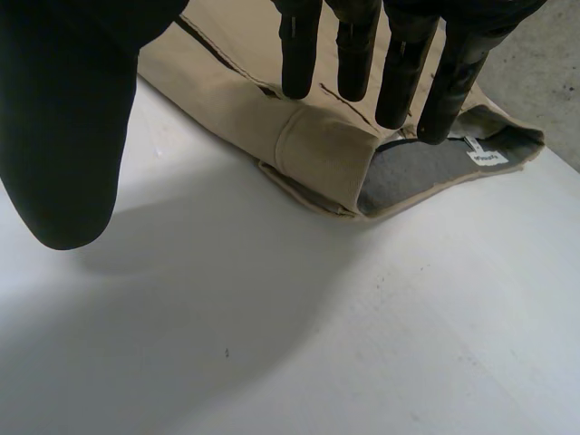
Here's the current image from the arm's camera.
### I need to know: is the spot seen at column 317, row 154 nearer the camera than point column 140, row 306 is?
No.

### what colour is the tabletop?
White

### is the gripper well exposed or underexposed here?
Underexposed, nearly black

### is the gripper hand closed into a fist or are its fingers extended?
Its fingers are extended, not closed into a fist.

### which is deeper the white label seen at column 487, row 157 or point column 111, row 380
The white label seen at column 487, row 157.

